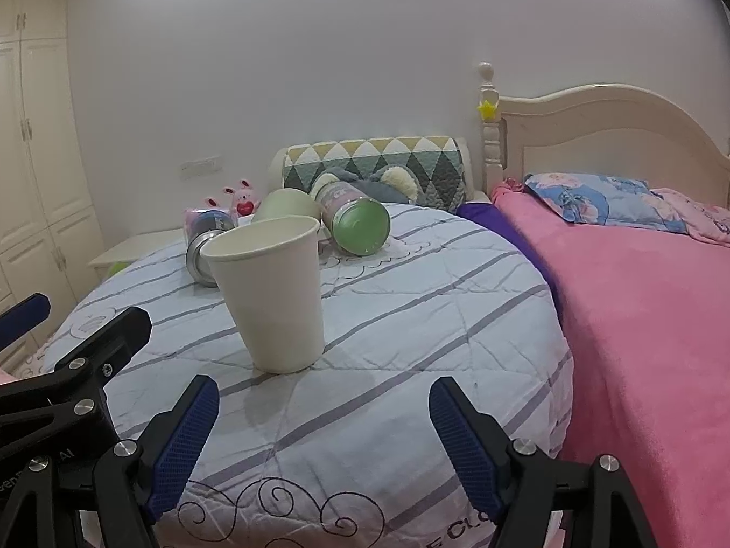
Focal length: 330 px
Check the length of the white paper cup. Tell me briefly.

It's about 0.101 meters long.

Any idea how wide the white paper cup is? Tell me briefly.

0.056 meters or so.

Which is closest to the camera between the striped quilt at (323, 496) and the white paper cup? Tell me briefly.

Looks like the striped quilt.

